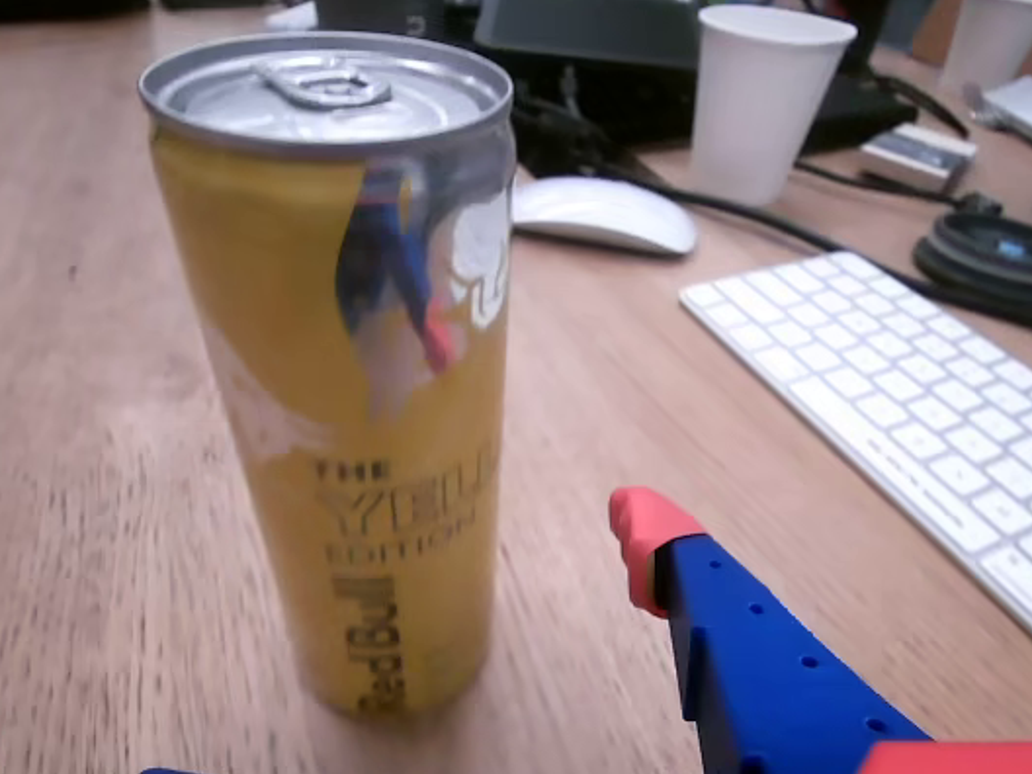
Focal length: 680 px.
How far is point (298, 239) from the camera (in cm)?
9.6
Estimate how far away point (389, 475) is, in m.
0.13
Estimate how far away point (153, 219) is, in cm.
37.8
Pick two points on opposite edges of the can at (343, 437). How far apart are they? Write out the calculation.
Actual size ≈ 15.3 cm
Opposite edges: (323, 31), (358, 714)
Size in the image = √((358 − 323)² + (714 − 31)²) = 684 px
